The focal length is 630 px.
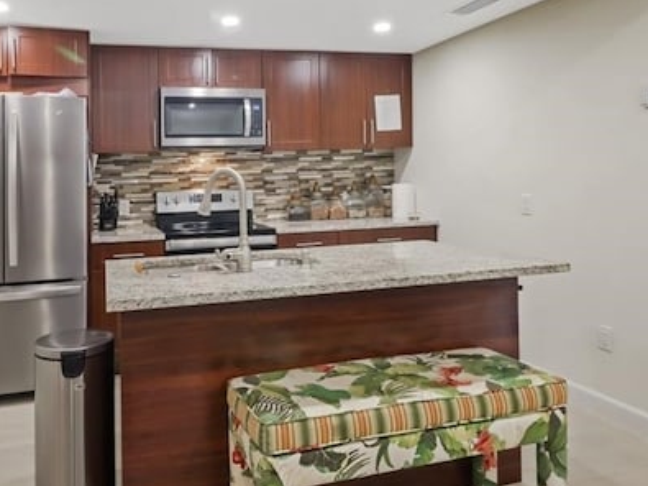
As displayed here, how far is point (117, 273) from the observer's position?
93.9 inches

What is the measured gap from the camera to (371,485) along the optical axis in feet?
7.93

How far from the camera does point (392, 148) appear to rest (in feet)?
17.6

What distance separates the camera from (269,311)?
2.24m

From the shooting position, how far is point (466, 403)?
1998 millimetres

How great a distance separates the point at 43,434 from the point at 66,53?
2.52 metres

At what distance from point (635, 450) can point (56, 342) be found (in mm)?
2560

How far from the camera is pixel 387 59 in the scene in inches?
201

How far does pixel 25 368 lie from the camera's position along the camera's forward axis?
3.59 m

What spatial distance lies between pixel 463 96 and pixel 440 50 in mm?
491

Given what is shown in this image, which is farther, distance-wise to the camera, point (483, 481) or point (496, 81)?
point (496, 81)

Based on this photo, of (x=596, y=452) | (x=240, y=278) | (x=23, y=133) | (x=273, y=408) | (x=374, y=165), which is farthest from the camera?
(x=374, y=165)

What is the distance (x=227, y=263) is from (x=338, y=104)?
2.82 metres

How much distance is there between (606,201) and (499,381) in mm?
1636

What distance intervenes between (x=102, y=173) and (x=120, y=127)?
425mm

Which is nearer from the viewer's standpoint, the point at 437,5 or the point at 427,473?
the point at 427,473

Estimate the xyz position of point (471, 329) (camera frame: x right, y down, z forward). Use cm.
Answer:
(59, 34, 257)

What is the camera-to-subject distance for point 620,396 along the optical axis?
328 cm

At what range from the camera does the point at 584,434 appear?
10.3ft

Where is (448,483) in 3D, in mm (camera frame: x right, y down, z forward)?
(488, 947, 2563)

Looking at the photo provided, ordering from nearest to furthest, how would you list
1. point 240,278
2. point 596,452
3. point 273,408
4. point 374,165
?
1. point 273,408
2. point 240,278
3. point 596,452
4. point 374,165

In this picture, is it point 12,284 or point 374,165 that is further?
point 374,165

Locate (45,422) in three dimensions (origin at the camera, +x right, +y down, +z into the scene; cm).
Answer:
(-103, 66, 230)
